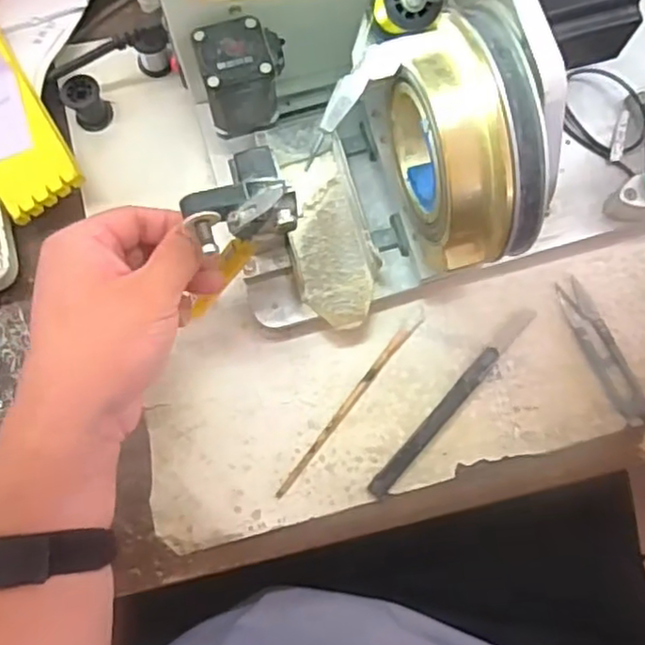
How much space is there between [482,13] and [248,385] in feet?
0.88

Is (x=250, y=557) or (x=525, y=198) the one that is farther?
(x=250, y=557)

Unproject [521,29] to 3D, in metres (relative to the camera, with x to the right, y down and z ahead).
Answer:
(0.084, -0.124, 0.283)

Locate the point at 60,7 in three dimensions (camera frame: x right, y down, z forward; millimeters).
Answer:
(-194, -234, 496)

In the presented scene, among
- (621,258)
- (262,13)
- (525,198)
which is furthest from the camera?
(621,258)

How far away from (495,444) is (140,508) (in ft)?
0.79

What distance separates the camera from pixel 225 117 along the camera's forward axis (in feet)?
1.33

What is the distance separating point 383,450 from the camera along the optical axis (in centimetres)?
44.8

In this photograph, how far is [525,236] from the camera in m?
0.31

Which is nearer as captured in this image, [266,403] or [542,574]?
[266,403]

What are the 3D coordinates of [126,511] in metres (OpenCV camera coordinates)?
(-0.128, 0.123, 0.434)

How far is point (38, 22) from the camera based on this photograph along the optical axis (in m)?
0.49

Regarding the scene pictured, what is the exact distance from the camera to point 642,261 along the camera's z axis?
482mm

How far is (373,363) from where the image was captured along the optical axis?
457mm

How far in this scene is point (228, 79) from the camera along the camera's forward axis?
38.4cm

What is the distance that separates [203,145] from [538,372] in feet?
0.93

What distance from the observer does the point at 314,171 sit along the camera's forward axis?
455mm

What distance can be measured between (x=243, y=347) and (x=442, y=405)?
0.14 metres

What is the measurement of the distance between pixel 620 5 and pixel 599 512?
39.5 centimetres

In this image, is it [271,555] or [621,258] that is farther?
[621,258]

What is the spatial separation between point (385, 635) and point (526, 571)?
0.17 meters

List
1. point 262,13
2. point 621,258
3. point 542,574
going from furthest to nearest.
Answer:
point 542,574, point 621,258, point 262,13

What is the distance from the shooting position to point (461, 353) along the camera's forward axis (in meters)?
0.46
